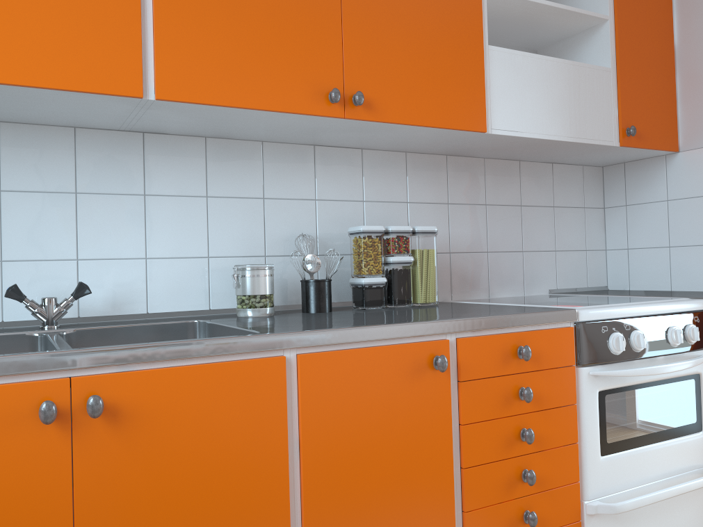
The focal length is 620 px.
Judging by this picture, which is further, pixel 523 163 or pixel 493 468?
pixel 523 163

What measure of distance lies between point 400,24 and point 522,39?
85 centimetres

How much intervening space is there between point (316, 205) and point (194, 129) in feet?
1.59

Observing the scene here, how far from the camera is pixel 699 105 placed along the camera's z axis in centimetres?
240

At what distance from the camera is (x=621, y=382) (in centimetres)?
179

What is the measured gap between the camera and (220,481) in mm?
1199

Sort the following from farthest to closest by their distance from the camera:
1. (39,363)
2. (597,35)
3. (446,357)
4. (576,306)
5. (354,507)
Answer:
(597,35), (576,306), (446,357), (354,507), (39,363)

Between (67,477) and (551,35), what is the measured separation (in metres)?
2.26

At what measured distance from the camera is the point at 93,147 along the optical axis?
1.72m

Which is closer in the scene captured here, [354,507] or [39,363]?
[39,363]

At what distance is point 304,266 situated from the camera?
181cm

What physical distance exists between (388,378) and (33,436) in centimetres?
72

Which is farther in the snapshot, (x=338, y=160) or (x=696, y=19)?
(x=696, y=19)

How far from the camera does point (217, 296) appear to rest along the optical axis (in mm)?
1890

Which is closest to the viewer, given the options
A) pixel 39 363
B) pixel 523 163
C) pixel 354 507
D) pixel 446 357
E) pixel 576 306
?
pixel 39 363

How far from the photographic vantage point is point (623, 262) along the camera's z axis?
270 centimetres

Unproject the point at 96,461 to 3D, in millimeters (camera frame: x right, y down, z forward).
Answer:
(-454, 353, 1086)

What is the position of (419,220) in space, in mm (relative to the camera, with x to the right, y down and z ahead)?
(250, -158, 2276)

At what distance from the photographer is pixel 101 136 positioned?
1.73 meters

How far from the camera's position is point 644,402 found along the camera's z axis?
184 cm

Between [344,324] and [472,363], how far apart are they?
0.34 meters

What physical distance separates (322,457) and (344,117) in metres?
0.92

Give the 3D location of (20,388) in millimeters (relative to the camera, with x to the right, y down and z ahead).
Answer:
(-561, 211, 1029)
